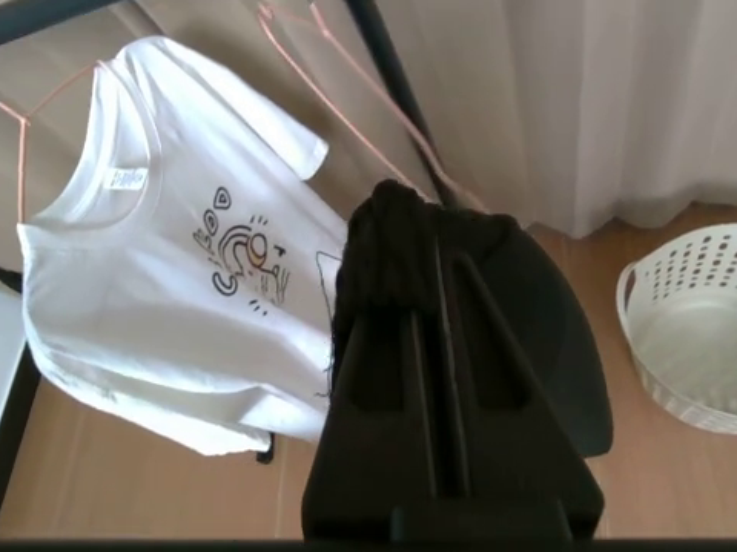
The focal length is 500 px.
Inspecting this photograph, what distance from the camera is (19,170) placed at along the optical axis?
3.800 feet

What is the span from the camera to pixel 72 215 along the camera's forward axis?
1.706ft

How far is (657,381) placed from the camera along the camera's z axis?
2.961ft

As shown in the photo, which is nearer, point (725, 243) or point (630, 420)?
point (725, 243)

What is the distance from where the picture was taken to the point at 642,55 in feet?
2.718

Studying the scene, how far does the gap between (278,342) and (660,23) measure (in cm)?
78.1

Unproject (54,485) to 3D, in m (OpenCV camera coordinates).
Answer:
(-1.042, 0.698, 1.671)

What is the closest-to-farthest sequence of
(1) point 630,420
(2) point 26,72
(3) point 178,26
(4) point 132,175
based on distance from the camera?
(4) point 132,175, (3) point 178,26, (2) point 26,72, (1) point 630,420

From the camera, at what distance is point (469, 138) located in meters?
1.004

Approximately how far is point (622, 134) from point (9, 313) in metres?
2.088

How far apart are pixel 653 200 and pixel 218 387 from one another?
1.087 meters

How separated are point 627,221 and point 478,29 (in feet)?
2.445

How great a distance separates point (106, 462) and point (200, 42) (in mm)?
1409

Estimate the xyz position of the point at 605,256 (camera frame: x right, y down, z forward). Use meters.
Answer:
(0.644, -0.052, 1.325)

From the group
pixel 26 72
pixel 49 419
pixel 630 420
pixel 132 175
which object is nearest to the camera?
pixel 132 175

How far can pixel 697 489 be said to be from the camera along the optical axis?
3.434ft

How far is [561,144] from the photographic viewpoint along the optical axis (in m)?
1.035

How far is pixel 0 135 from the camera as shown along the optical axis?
1.100 m

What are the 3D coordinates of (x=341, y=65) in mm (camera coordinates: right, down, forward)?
(-45, -367, 866)

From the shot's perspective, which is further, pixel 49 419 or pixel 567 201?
pixel 49 419

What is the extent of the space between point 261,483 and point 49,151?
3.317ft

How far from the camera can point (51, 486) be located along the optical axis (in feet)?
5.489
